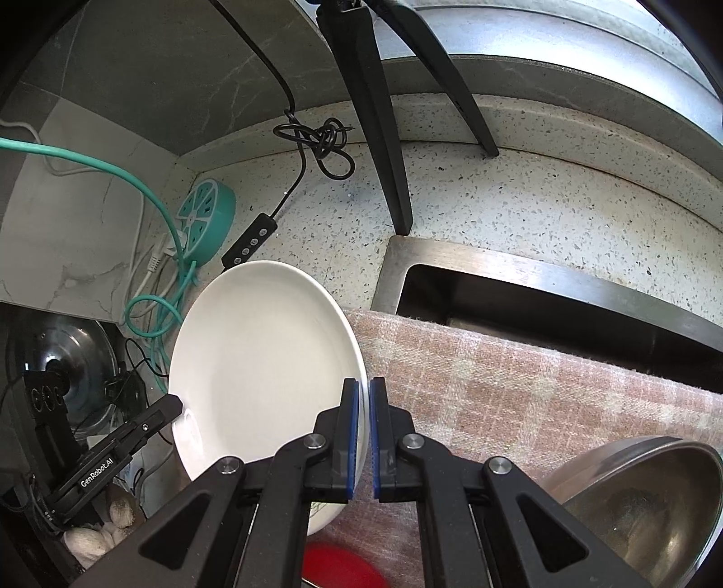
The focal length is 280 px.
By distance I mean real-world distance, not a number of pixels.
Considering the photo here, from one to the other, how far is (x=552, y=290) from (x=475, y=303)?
2.42 inches

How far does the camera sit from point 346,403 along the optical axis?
0.333ft

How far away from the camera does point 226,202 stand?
289 mm

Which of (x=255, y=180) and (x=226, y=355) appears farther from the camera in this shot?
(x=255, y=180)

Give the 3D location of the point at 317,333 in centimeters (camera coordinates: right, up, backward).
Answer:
(-2.6, -1.1, -15.9)

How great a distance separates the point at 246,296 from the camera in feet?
0.59

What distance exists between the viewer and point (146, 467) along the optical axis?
35.1 cm

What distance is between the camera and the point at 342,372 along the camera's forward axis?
148 millimetres

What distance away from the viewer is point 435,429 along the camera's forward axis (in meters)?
0.15

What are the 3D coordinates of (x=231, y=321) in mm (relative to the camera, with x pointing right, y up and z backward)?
(-97, -5, -189)

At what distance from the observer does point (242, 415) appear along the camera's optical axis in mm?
179

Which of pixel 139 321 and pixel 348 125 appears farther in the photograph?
pixel 139 321

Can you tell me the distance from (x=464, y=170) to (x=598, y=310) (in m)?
0.15

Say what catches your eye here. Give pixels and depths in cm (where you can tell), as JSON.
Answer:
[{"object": "sink", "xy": [542, 294], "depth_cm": 15.8}, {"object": "steel bowl", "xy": [646, 498]}, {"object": "plate", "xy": [262, 362], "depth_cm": 17.9}]

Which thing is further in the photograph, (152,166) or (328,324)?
(152,166)

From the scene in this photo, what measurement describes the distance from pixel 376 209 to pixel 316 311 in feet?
0.37

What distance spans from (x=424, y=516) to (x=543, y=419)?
0.353 ft

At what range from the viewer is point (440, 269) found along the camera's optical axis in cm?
19.0
